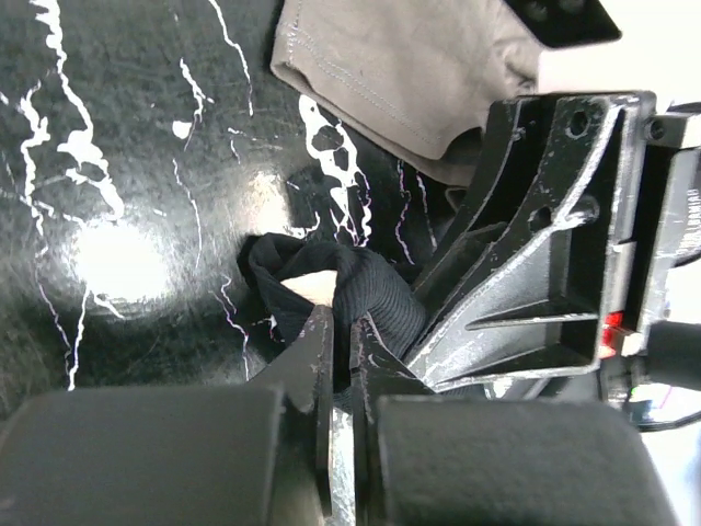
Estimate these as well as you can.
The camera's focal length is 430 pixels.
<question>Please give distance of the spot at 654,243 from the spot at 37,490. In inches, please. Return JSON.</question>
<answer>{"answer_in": 6.7}</answer>
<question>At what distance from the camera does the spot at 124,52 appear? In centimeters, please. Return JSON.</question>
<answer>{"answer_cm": 13.2}</answer>
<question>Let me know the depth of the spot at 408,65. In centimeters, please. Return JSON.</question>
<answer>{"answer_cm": 20.9}</answer>
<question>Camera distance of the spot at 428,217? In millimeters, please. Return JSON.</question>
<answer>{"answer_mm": 227}</answer>
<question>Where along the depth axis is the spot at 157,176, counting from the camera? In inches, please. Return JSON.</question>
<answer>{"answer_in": 5.5}</answer>
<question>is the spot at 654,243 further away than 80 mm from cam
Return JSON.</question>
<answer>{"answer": true}</answer>
